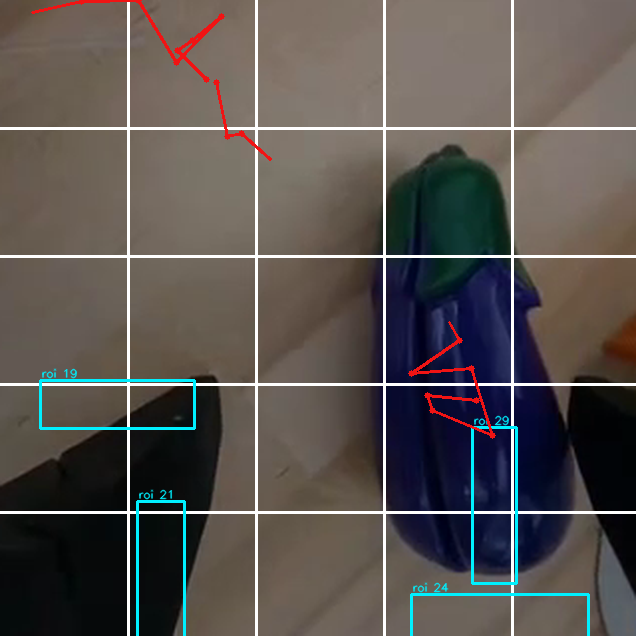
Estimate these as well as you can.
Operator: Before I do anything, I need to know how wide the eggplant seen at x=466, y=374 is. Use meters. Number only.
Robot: 0.026
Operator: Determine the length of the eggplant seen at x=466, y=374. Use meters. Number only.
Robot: 0.064
